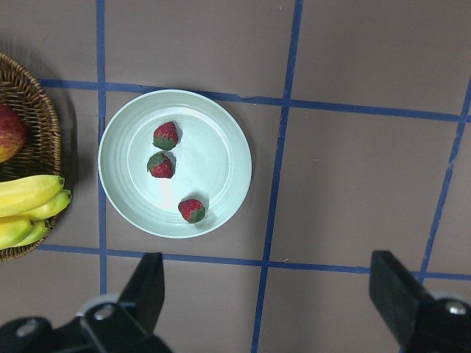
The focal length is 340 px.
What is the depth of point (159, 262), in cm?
13.7
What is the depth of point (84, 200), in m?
0.474
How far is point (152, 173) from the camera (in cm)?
43.5
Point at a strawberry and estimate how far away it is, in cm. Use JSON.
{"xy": [192, 209], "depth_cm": 45.2}
